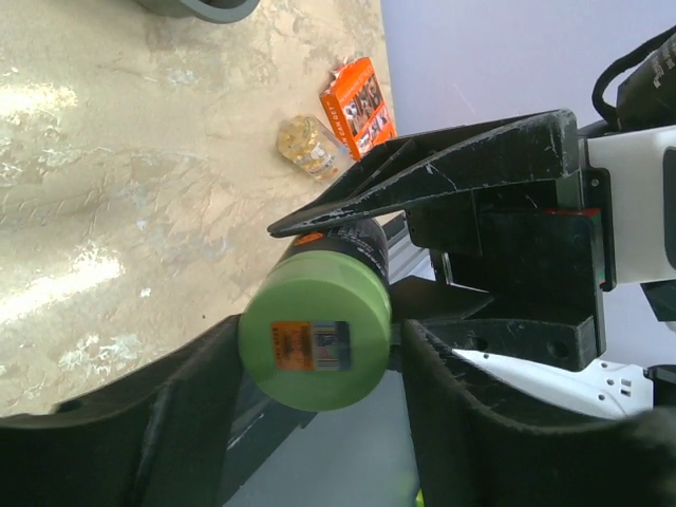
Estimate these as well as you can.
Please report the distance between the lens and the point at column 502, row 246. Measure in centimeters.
18.1 centimeters
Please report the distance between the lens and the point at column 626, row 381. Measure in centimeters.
39.1 centimeters
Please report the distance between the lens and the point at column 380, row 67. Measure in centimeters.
60.4 centimeters
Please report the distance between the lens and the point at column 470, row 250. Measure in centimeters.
19.7 centimeters
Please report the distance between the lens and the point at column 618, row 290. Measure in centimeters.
61.0 centimeters
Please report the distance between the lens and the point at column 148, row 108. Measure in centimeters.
31.4 centimeters
